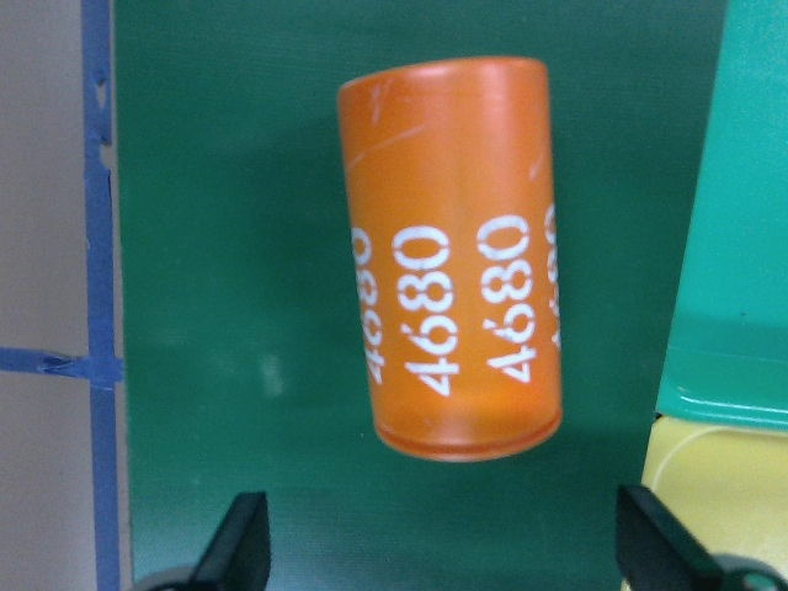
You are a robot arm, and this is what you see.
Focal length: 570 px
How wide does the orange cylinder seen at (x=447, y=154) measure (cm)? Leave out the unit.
4.4
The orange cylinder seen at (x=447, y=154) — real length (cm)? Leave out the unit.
8.1
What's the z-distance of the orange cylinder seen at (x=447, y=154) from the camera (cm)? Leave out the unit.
11.2
